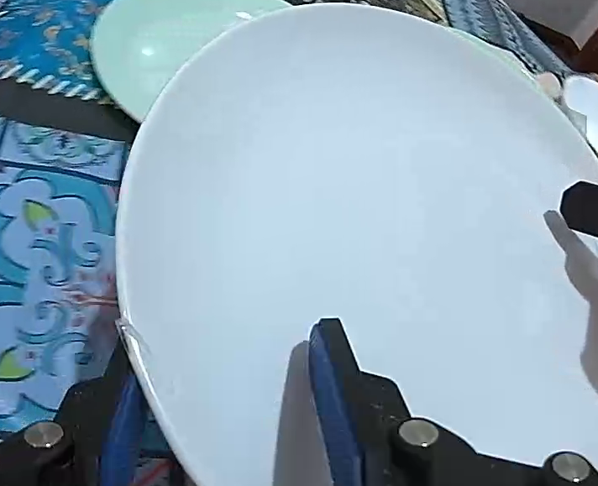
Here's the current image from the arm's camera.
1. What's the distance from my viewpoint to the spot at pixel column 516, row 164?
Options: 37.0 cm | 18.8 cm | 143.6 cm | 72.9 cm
18.8 cm
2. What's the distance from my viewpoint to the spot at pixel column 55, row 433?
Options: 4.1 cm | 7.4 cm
7.4 cm
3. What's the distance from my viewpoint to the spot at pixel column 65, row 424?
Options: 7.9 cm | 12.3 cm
7.9 cm
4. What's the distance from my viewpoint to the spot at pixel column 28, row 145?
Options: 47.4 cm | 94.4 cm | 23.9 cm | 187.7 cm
23.9 cm
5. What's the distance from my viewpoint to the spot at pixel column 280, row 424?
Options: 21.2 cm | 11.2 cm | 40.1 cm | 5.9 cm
11.2 cm
